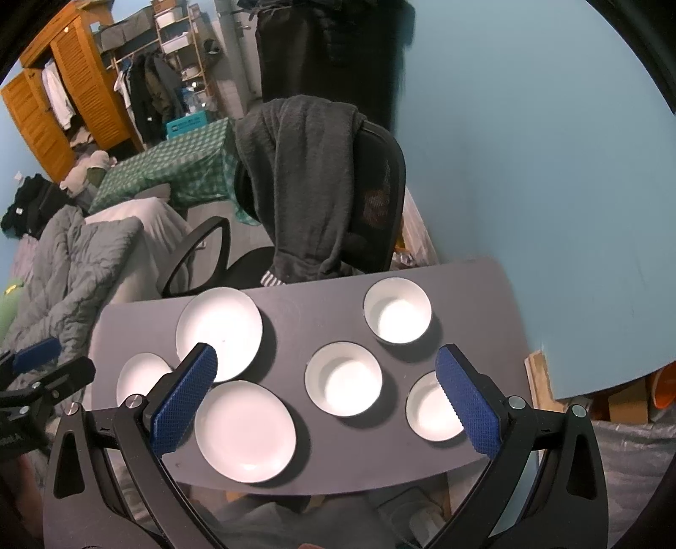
1. Which one is more in the foreground, the spot at x=455, y=88 or the spot at x=407, y=431?
That's the spot at x=407, y=431.
2. How far from the camera would you say the spot at x=455, y=438 is (centimetres)?
Somewhere near 31.8 cm.
3. Work out how far the spot at x=455, y=88 is from the spot at x=342, y=361. I need it in centimetres.
Just about 63.4 cm.
4. Estimate how far from the lens the spot at x=342, y=361 is. I need it in centimetres.
Roughly 39.0 cm.
5. What margin of depth does the spot at x=262, y=86 have over the spot at x=431, y=457 (centimetres)?
Looks like 46.9 cm.
6. Let me know the depth of the spot at x=355, y=297. I need it in centimetres.
I'd estimate 44.8 cm.
